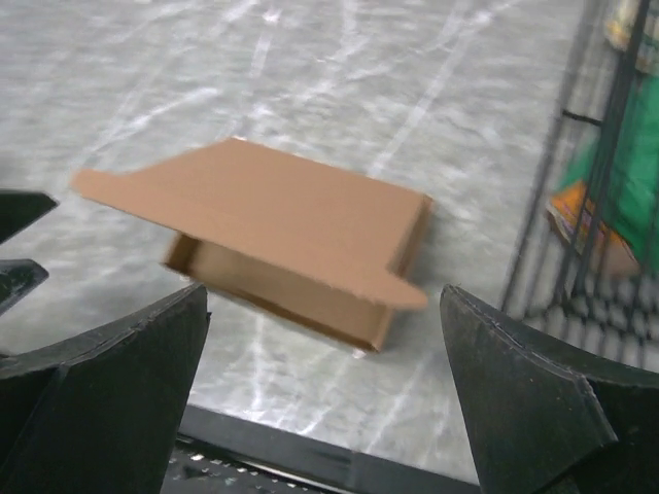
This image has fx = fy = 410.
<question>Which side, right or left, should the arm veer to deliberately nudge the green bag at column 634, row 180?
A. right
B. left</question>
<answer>A</answer>
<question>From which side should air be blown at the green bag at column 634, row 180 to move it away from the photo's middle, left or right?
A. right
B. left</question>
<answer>B</answer>
